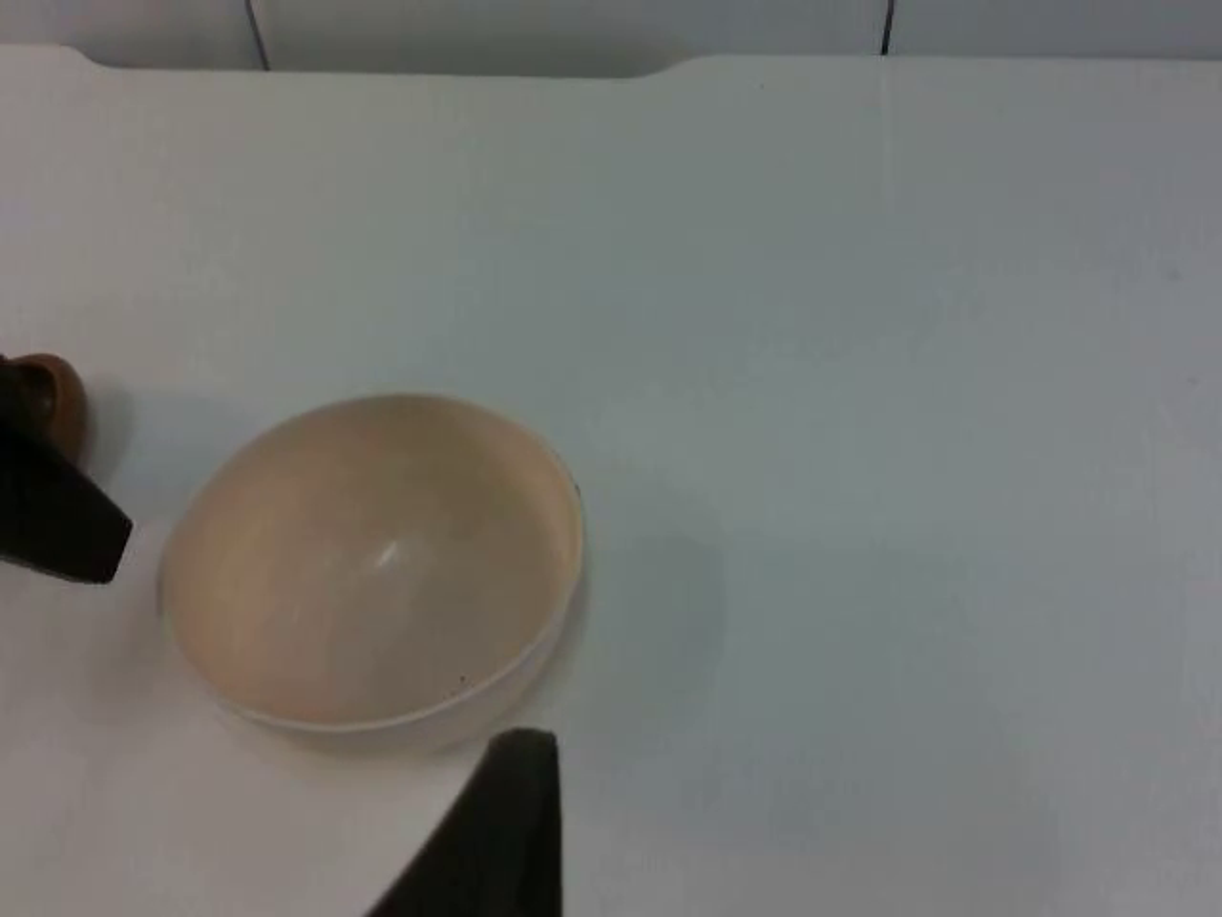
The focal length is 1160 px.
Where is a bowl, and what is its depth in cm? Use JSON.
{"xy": [375, 566], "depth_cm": 47.3}
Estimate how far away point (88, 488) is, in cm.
32.7
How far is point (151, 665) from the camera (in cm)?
45.3
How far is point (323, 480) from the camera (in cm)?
45.4
